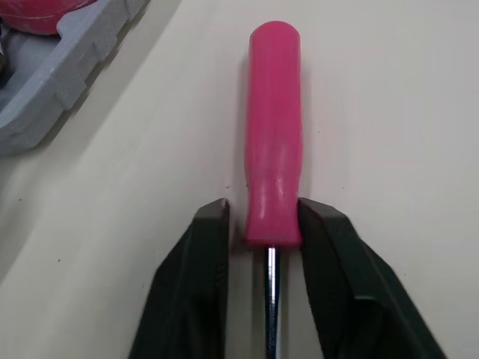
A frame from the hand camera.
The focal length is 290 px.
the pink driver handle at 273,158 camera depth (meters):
0.094
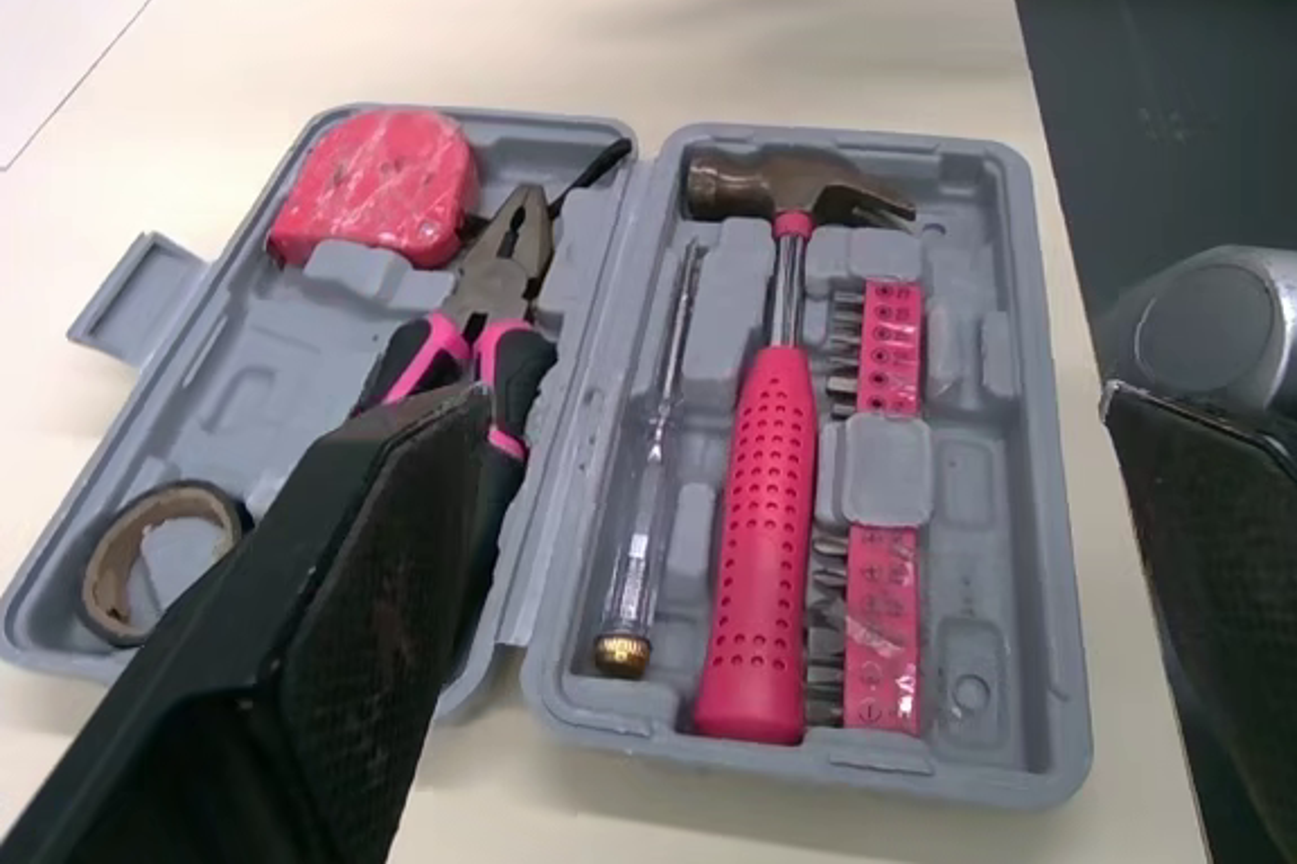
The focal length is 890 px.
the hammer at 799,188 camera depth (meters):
0.280
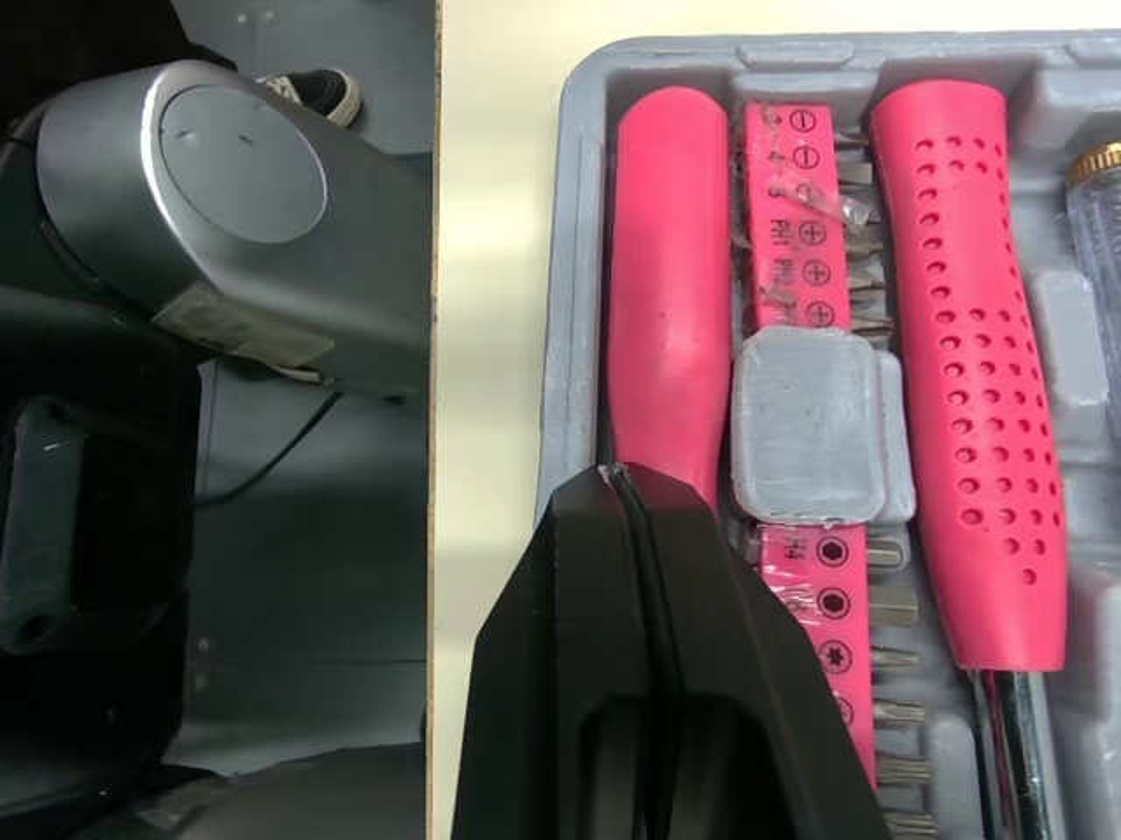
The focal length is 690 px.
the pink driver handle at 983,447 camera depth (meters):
0.105
